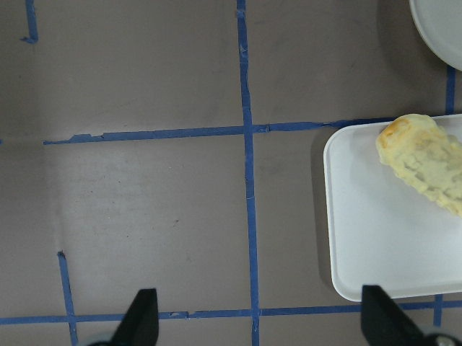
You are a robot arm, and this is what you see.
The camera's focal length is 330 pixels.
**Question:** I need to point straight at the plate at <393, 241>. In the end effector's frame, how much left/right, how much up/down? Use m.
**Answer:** 0.188 m to the right and 0.051 m down.

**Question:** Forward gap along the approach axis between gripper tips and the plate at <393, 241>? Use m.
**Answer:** About 0.253 m.

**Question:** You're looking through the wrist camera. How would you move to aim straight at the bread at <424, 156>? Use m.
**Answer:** 0.191 m to the right and 0.057 m up.

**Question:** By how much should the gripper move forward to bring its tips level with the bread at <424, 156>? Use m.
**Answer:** About 0.201 m.

